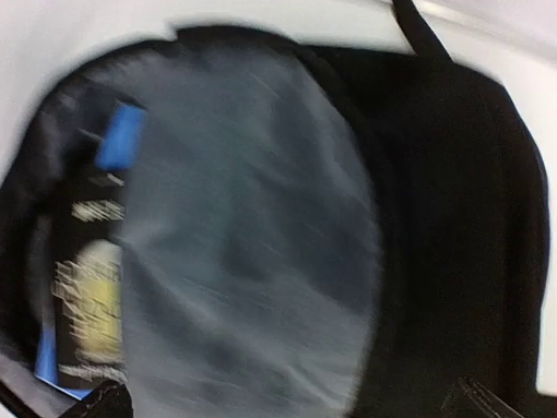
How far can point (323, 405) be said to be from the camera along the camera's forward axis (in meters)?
0.171

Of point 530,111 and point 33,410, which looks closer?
point 33,410

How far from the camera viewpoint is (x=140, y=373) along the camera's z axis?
0.558 feet

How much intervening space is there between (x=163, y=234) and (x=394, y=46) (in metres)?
0.264

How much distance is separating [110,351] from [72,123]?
17.1 cm

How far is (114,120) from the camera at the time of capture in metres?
0.262

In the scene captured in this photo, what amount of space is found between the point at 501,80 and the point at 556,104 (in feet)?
0.204

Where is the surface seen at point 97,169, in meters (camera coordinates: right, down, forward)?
(-0.134, -0.029, 0.258)

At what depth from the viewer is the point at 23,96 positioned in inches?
14.66

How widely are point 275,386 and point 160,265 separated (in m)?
0.083

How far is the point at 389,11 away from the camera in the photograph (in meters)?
0.321

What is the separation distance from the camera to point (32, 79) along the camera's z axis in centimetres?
37.6

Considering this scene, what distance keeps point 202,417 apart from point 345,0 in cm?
36.8

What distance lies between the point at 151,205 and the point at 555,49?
1.325 ft

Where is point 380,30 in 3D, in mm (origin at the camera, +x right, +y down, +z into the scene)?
(95, -169, 318)

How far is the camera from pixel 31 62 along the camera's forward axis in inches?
15.13

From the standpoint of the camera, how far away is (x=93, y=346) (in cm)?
21.9

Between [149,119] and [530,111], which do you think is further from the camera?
[530,111]

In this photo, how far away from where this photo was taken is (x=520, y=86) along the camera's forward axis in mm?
288

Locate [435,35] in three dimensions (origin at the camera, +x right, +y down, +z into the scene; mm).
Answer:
(146, -165, 308)
